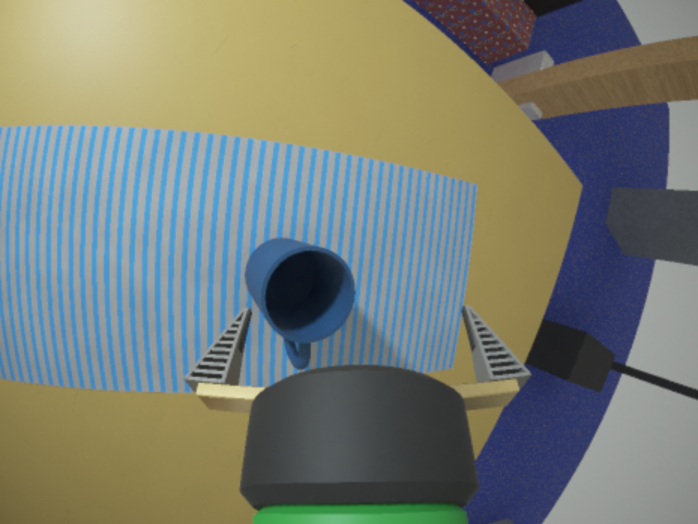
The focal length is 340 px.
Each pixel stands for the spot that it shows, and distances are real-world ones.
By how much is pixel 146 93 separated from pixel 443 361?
0.446 meters

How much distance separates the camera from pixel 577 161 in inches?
79.97

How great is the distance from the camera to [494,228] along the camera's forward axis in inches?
16.75

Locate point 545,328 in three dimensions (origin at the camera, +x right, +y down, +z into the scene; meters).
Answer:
(1.236, 0.417, 1.880)

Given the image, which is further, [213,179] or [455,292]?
[455,292]

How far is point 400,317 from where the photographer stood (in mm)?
379

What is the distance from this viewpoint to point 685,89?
25.47 inches

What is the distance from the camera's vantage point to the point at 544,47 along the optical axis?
1779 millimetres

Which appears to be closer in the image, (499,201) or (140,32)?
(140,32)

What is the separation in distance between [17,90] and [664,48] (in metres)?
1.546

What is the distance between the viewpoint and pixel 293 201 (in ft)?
1.026

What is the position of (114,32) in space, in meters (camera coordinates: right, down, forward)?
(-0.220, -0.212, 0.215)

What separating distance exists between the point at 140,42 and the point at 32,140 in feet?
0.436

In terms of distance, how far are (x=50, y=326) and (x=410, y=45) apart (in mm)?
479

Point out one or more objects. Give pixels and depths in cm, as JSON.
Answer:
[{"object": "mug", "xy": [300, 293], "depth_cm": 32.3}]

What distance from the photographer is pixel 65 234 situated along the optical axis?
228 mm

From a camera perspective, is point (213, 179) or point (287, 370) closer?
point (213, 179)

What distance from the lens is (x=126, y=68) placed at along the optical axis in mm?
229
